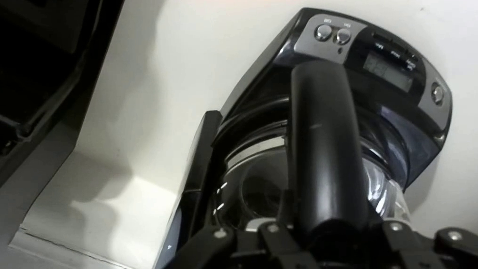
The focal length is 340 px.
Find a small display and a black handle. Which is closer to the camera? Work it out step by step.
Small display: pixel (376, 65), depth ≈ 23.2 cm
Black handle: pixel (324, 149), depth ≈ 14.3 cm
Compare the depths: 14.3 < 23.2
Answer: black handle
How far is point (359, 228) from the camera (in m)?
0.129
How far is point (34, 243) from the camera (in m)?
0.304
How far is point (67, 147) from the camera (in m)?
0.331
